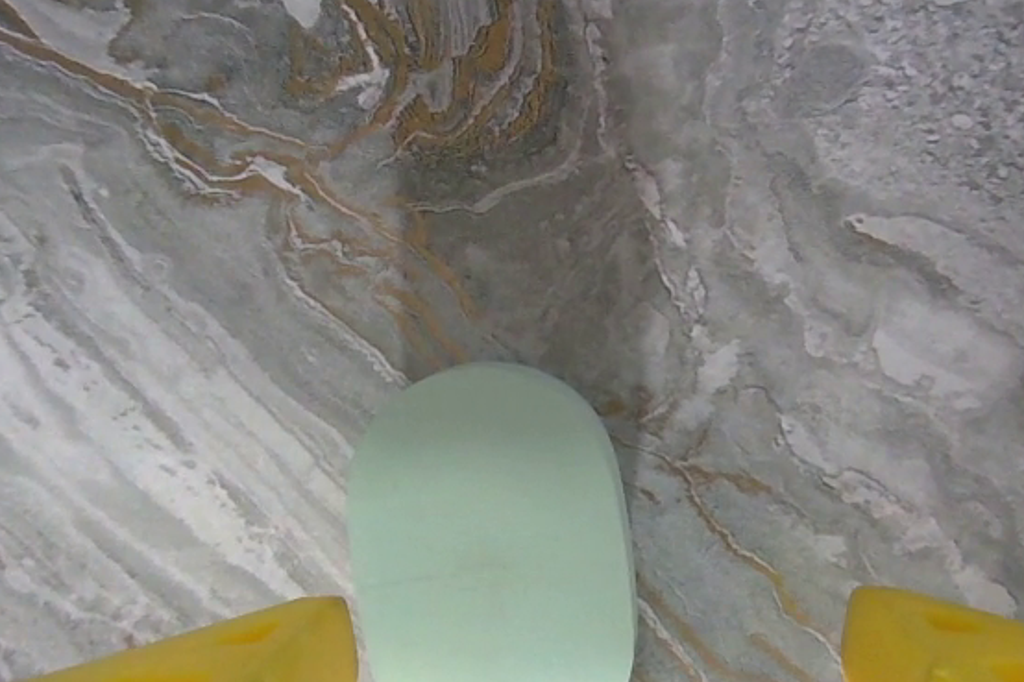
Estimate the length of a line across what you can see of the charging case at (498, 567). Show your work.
Physical span: about 4.0 cm
Endpoints: (353, 584), (632, 553)
Span in the image = sqrt((632 - 353)^2 + (584 - 553)^2) = 281 px
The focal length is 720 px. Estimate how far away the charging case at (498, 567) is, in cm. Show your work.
Depth = focal length * physical span / span in the image = 720 * 4.0 / 281 = 10.2 cm
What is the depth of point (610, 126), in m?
0.123
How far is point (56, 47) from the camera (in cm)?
12.9
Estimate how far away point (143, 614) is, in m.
0.133
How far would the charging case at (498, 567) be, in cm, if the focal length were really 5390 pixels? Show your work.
Depth = focal length * physical span / span in the image = 5390 * 4.0 / 281 = 76.7 cm
